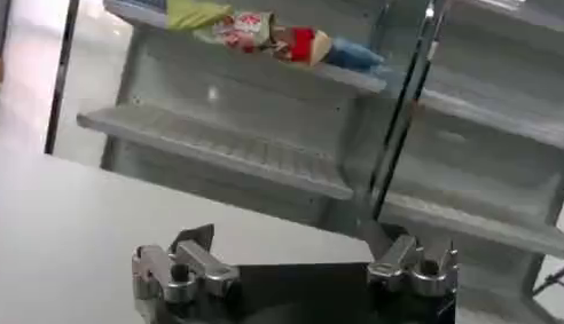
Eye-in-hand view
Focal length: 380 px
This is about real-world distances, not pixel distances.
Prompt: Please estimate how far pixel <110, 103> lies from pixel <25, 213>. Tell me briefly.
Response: Straight-line distance, pixel <110, 103> to pixel <25, 213>: 1048 mm.

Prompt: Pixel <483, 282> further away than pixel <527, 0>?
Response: yes

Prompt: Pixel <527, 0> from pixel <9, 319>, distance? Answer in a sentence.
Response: A string stretched from pixel <527, 0> to pixel <9, 319> would measure 1468 mm.

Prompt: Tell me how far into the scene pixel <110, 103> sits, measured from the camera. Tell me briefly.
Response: Pixel <110, 103> sits 1399 mm from the camera.

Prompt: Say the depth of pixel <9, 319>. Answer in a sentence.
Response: As far as I can tell, pixel <9, 319> is 296 mm from the camera.

